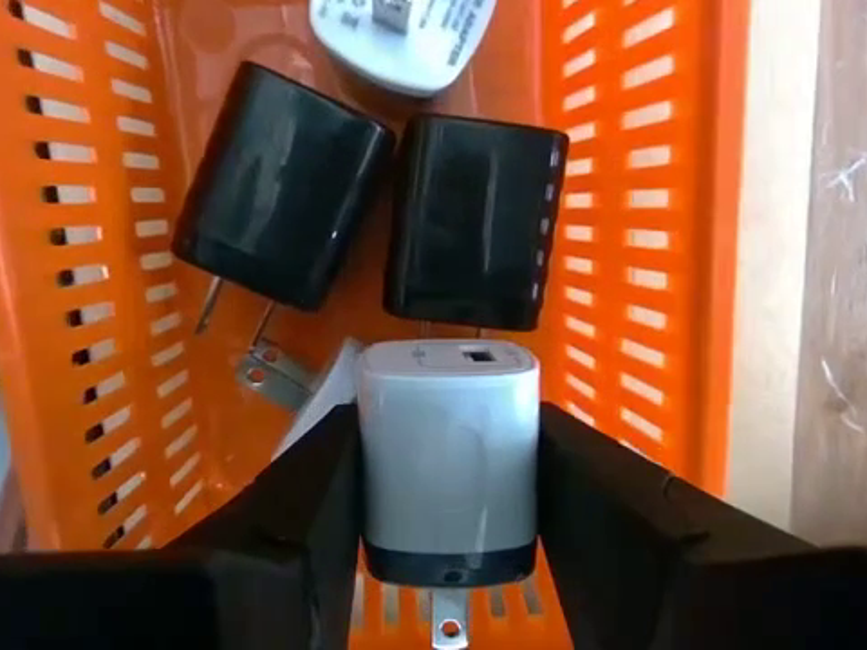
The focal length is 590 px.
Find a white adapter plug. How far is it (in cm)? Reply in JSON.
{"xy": [405, 42], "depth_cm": 10.1}
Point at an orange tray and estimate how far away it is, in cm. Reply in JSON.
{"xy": [83, 82], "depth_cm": 10.5}
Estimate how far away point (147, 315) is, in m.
0.124
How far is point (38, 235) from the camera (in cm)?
9.3
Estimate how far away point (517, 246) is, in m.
0.112
